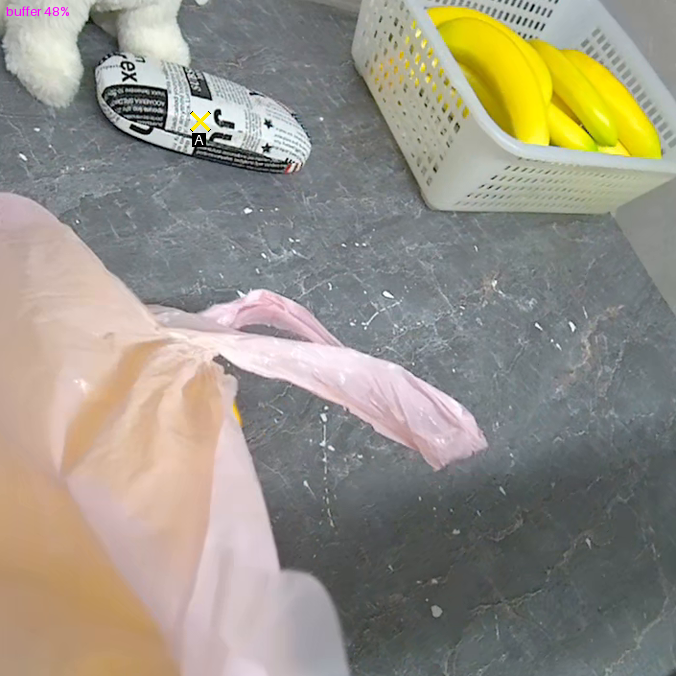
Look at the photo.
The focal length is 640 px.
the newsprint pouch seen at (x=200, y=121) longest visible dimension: 0.157 meters.
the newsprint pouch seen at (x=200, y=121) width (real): 0.057 meters.
